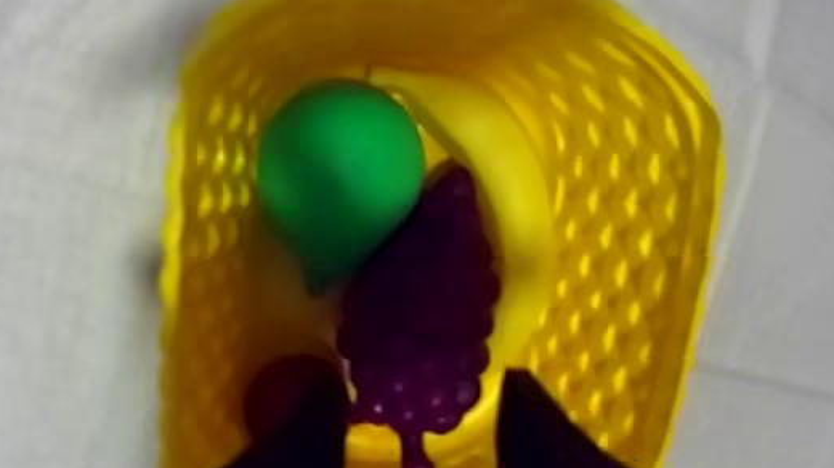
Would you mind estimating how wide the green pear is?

About 6.4 centimetres.

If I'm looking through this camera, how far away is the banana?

About 24.9 centimetres.

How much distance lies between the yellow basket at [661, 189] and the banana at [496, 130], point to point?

About 7.0 centimetres.

